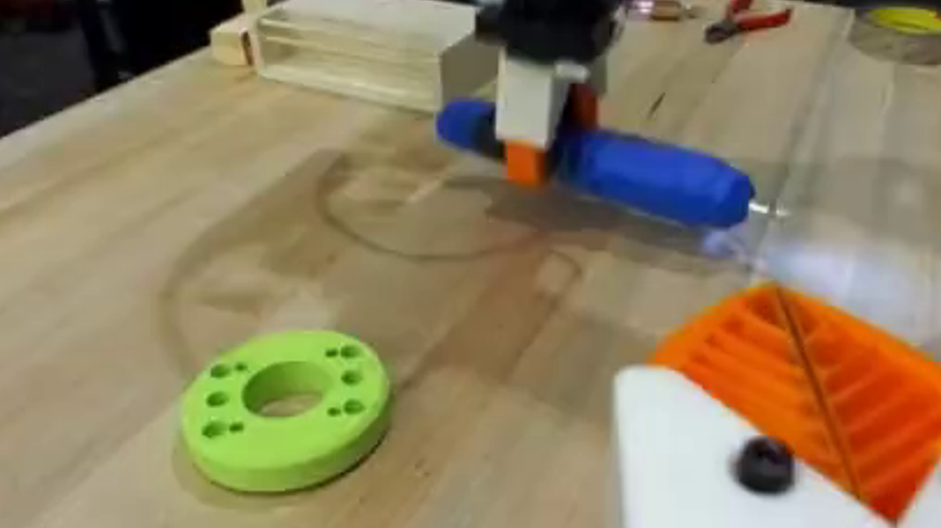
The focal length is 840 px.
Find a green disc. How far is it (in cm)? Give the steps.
Position in the image: (286, 404)
Edges: (181, 412), (388, 412)
Size in pixels = 388 − 181 = 207 px
True size ≈ 8.7 cm
Depth = focal length × true size ÷ size in pixels = 840 × 8.7 ÷ 207 = 35.3 cm
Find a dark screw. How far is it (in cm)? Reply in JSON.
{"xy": [770, 482], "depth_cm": 11.8}
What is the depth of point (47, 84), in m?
2.847
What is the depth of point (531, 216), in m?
0.542
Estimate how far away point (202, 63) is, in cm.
74.5
